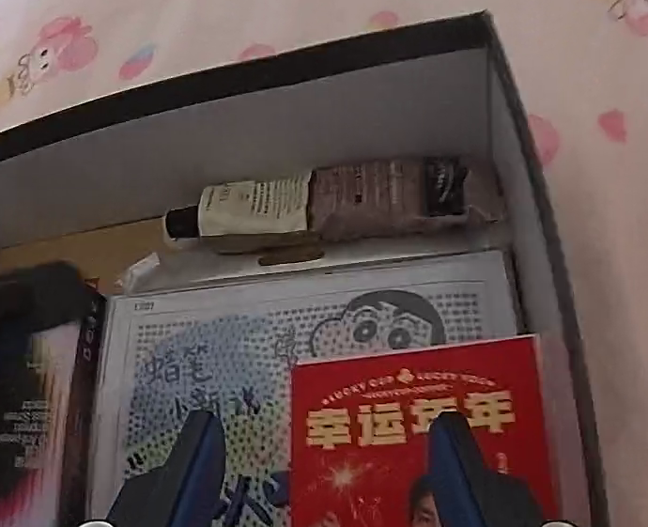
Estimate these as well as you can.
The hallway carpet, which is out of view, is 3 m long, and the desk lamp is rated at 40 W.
Pick the nearer of point (105, 494) and point (105, 246).

Point (105, 494).

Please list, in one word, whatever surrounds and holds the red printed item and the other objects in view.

Box

Am I right that the box at pixel (507, 122) is closer to the camera than point (209, 454), or not? Answer yes or no.

No.

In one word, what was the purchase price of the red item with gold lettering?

Unknown

depth of point (328, 338)
No need to be exact.

8 inches.

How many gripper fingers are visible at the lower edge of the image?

Two gripper fingers.

Is point (8, 520) less than 20 inches away from where the picture was taken? Answer yes or no.

Yes.

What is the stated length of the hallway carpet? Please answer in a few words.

It is 3 m.

